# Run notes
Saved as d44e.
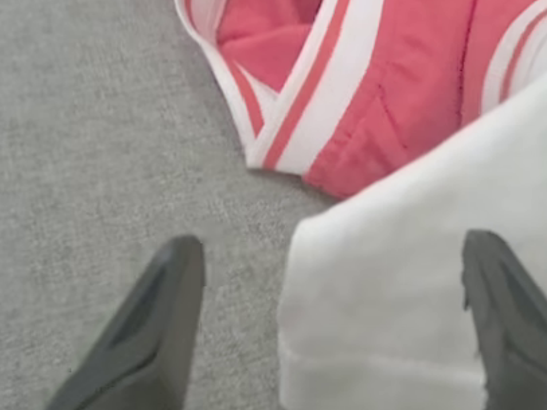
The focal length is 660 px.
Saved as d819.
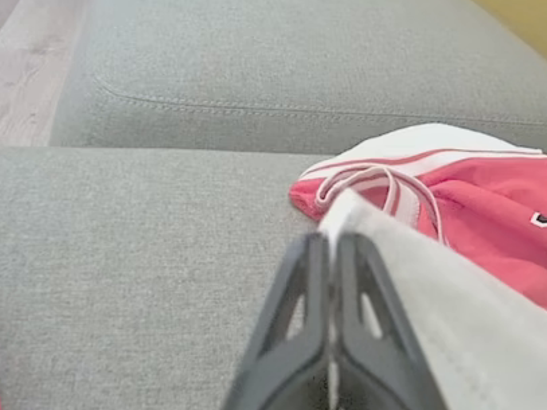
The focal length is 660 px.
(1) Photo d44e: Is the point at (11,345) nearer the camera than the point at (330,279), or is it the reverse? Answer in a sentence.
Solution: Of the two, the point at (11,345) and the point at (330,279), the one nearest the camera is the point at (330,279).
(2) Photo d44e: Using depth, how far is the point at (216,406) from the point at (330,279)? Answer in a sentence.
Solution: The point at (216,406) and the point at (330,279) are 42 mm apart.
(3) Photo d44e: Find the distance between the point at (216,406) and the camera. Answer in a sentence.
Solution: The range from the camera to the point at (216,406) is 138 mm.
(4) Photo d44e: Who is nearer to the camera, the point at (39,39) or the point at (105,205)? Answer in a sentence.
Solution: Comparing the point at (39,39) and the point at (105,205), the smaller distance from the camera belongs to the point at (105,205).
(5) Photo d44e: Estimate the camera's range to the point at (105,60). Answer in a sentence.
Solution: The depth at the point at (105,60) is 208 mm.
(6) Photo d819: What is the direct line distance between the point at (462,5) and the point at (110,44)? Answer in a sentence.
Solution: The 3D distance between the point at (462,5) and the point at (110,44) comes to 508 mm.
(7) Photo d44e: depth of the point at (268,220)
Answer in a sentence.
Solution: From the lens, the point at (268,220) is about 168 mm away.
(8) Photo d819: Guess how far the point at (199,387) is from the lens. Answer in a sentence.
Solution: The depth of the point at (199,387) is 247 mm.
